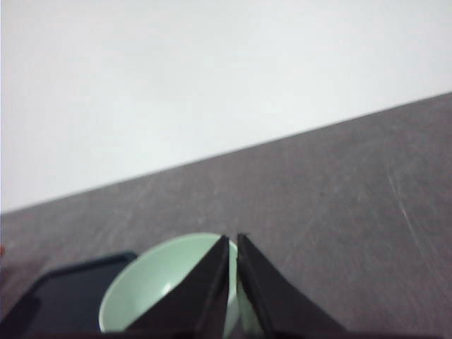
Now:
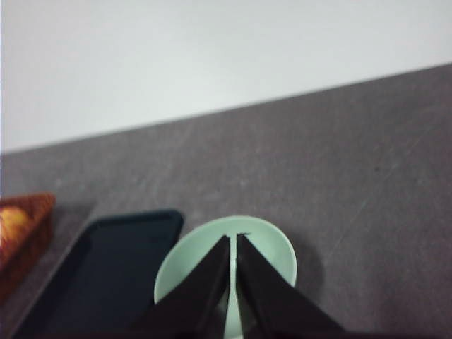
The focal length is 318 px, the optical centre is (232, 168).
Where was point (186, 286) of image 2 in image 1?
on the gripper
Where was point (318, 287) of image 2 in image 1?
hidden
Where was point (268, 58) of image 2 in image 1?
[221, 115]
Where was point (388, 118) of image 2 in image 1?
[329, 155]
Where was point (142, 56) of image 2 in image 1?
[104, 119]
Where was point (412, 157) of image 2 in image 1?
[351, 181]
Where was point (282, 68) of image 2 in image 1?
[235, 123]
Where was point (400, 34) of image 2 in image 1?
[332, 89]
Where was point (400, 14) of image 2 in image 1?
[328, 73]
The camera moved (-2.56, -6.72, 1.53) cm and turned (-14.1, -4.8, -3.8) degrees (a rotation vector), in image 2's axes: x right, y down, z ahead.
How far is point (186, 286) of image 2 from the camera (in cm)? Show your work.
Same point in image 1: it moves with the camera, so can't triangulate
Estimated depth ≈ 8.5 cm
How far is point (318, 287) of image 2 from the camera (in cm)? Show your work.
Same point in image 1: hidden, so can't triangulate
Estimated depth ≈ 31.9 cm
